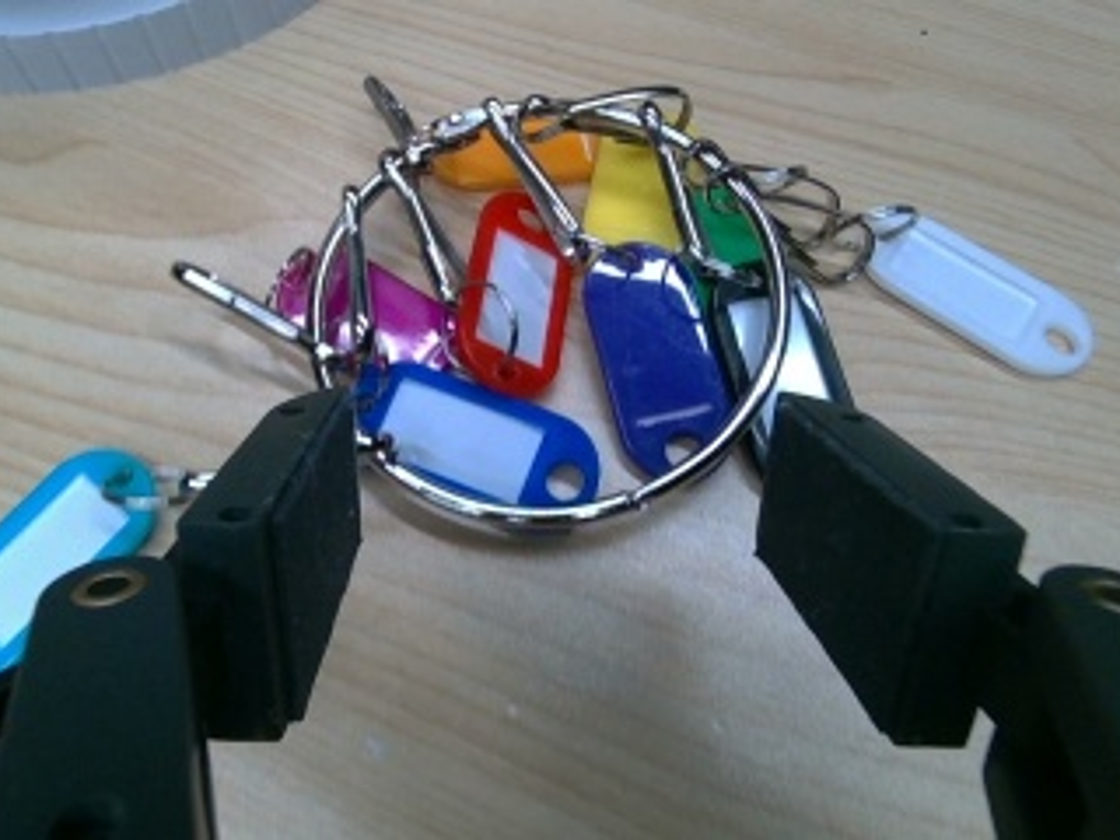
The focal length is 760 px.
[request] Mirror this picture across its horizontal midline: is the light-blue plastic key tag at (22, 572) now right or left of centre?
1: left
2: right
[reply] 1
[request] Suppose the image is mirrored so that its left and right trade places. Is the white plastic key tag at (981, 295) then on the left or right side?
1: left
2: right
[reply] 1
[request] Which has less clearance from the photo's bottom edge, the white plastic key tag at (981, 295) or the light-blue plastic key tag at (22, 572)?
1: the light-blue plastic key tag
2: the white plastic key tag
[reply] 1
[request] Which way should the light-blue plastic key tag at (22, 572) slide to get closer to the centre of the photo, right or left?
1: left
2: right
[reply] 2
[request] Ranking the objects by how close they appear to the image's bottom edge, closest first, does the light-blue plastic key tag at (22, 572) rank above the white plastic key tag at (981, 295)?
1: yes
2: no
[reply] 1
